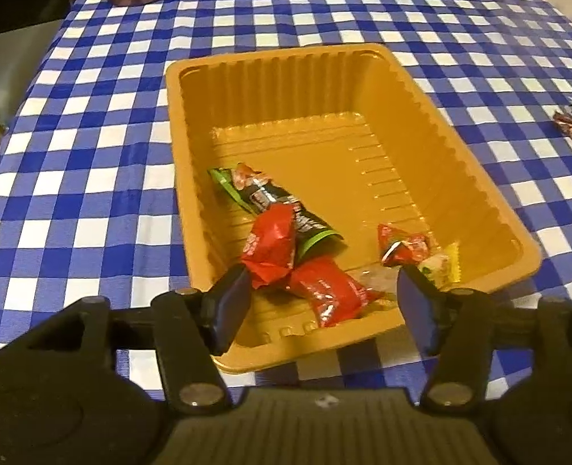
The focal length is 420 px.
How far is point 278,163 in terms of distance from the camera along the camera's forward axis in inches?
14.50

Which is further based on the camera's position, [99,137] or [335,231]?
[99,137]

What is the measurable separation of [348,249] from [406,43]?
1.054 ft

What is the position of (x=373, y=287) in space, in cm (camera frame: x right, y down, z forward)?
(6.0, 3.9, 28.8)

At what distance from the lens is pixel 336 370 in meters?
0.27

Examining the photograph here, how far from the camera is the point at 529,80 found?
45.2cm

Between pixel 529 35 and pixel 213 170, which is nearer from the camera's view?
pixel 213 170

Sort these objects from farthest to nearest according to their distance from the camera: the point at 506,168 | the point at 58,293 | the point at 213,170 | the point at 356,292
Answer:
the point at 506,168 → the point at 213,170 → the point at 58,293 → the point at 356,292

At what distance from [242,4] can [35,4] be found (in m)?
0.48

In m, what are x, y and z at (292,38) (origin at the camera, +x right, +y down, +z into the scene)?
(0.006, -0.240, 0.491)

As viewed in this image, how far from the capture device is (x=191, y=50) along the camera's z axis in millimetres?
468

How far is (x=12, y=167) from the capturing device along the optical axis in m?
0.35

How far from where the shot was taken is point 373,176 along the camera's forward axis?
1.193 ft

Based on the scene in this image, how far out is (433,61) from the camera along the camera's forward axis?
0.47 m

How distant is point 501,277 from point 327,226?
0.13 m

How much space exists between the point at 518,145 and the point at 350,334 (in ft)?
0.98

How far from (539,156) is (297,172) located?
0.25 metres

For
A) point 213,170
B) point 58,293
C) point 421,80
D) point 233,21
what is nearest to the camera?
point 58,293

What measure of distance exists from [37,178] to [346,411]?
0.38 meters

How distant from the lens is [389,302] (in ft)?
0.93

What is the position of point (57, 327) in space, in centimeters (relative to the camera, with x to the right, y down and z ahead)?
(-5.0, 2.2, 8.3)

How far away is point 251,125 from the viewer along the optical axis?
394 mm
